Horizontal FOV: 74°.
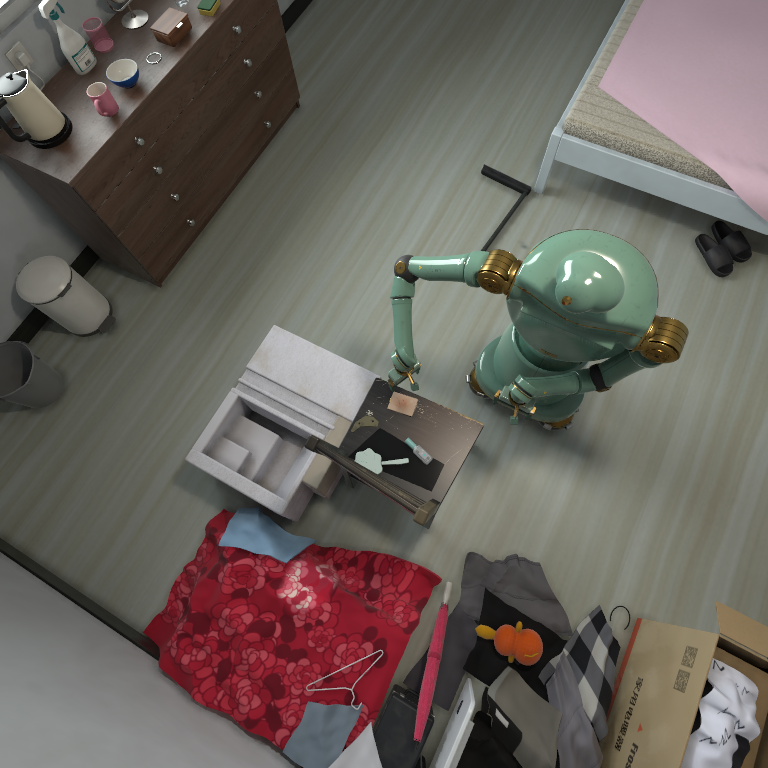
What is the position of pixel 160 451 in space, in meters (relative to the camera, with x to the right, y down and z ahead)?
(-1.051, 0.317, 2.384)

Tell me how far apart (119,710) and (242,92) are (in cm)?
268.0

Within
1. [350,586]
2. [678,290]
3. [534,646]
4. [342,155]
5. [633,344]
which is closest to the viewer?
[633,344]

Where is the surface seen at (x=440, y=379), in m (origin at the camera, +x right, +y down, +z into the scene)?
(0.271, -0.022, 2.436)

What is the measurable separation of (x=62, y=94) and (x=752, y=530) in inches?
134.33

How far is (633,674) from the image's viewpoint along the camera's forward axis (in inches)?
73.11

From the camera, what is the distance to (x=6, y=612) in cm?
170.6

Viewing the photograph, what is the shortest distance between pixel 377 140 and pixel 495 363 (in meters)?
1.67

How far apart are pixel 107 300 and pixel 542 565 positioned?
2.49 m

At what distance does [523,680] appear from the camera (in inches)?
76.64

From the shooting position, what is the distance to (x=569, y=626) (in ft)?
6.67

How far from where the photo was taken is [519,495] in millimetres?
2228

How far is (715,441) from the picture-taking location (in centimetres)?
226.5

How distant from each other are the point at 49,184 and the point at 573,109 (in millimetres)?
2333

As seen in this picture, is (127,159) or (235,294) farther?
(235,294)

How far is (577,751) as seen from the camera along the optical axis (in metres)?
1.74

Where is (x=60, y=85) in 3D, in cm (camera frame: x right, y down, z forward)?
(-135.9, -125.4, 213.0)

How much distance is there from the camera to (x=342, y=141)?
2.99m

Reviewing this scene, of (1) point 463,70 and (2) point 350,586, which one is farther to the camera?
(1) point 463,70

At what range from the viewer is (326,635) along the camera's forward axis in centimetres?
188.1

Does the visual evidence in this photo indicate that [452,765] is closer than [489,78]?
Yes

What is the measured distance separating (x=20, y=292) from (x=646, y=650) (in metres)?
2.98

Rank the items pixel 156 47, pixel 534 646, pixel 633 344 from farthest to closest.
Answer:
pixel 156 47
pixel 534 646
pixel 633 344
